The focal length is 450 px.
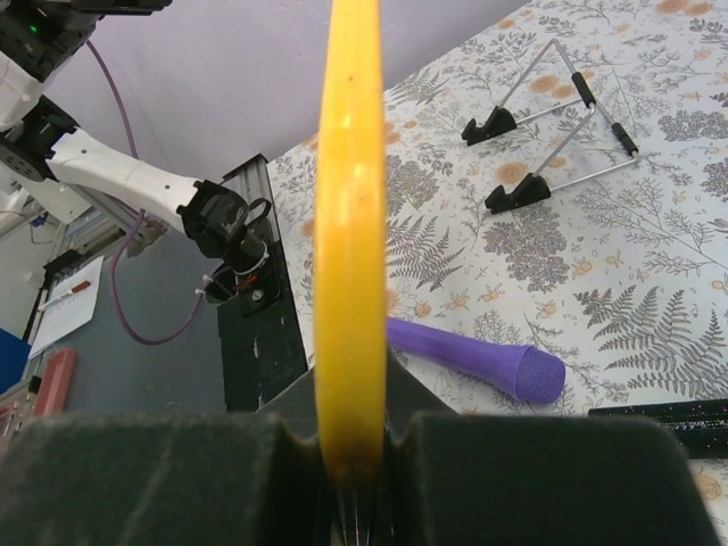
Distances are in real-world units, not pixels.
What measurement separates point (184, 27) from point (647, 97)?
0.70 meters

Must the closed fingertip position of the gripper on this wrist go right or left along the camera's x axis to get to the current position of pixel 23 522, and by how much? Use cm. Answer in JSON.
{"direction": "left", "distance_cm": 2.2}

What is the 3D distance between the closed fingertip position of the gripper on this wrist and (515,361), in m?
0.27

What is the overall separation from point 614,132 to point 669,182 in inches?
4.00

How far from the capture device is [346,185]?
62mm

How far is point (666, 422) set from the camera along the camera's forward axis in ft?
1.03

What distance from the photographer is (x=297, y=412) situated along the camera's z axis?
8.0 centimetres

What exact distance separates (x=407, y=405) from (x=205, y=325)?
64.7 centimetres

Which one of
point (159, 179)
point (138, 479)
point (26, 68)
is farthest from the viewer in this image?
point (159, 179)

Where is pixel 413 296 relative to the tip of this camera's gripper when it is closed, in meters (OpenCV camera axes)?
(0.059, 0.003, 0.382)

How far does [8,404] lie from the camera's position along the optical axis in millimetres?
767

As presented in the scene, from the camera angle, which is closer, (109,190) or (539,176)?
(539,176)

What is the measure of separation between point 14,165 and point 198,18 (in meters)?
0.37

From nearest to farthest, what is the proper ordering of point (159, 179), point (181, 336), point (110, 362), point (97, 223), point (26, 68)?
point (26, 68) < point (159, 179) < point (181, 336) < point (110, 362) < point (97, 223)

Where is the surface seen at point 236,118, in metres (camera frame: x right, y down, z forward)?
(-0.246, -0.305, 0.854)

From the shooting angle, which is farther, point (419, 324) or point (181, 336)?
point (181, 336)

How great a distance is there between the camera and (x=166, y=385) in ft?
2.10

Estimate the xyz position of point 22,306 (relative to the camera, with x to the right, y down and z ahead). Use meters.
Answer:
(-1.534, 0.128, 1.980)

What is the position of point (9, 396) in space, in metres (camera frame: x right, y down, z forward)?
(-0.622, 0.208, 0.775)

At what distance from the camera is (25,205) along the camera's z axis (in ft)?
4.22

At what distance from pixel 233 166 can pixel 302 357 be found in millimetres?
529

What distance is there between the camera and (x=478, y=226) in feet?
1.80

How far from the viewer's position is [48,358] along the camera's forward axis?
2.721 ft

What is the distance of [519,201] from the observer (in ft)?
1.74

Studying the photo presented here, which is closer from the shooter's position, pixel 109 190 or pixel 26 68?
pixel 26 68

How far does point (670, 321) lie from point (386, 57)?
685 mm

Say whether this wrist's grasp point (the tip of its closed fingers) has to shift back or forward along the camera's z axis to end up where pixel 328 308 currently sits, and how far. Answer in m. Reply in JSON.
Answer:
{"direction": "back", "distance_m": 0.089}
